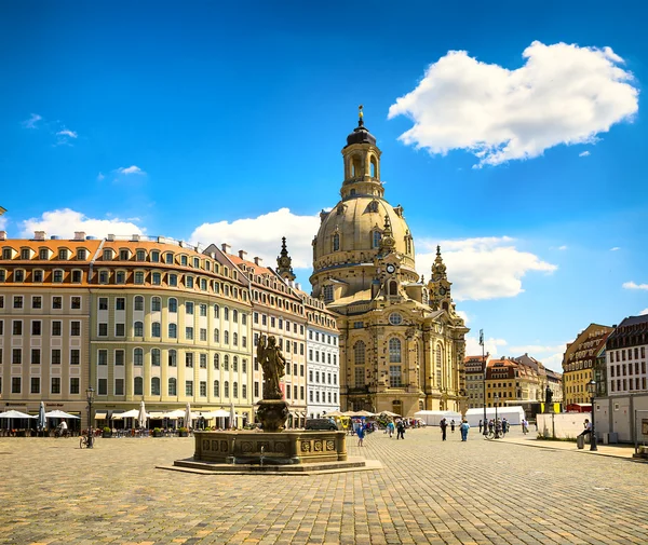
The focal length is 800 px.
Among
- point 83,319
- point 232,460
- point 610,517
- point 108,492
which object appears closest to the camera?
point 610,517

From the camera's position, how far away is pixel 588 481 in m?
26.0

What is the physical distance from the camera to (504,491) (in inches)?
909

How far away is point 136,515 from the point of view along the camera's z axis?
17.7 m

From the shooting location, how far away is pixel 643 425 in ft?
131

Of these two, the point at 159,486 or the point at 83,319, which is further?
the point at 83,319

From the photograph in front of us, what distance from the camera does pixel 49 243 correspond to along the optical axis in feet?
257

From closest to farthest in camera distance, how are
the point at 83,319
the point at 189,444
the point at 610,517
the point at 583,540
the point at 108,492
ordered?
the point at 583,540 < the point at 610,517 < the point at 108,492 < the point at 189,444 < the point at 83,319

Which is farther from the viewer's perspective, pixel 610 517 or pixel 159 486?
pixel 159 486

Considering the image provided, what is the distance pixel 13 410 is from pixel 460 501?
56765 millimetres

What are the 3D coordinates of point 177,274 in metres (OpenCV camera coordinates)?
(-14.20, 0.21, 77.56)

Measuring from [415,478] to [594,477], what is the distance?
20.3 ft

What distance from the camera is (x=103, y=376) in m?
73.4

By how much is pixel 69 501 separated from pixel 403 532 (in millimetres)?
9173

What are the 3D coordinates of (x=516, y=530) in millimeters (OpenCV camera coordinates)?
(3812, 5104, 15805)

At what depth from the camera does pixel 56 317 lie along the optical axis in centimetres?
7325

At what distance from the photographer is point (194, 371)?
78438 millimetres

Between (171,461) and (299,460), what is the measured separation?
7.87 meters

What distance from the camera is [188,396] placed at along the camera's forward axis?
77250mm

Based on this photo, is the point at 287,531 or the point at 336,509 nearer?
the point at 287,531

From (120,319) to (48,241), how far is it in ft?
39.1

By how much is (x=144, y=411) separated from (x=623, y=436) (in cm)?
3870

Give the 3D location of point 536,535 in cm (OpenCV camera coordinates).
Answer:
(402, 499, 1513)
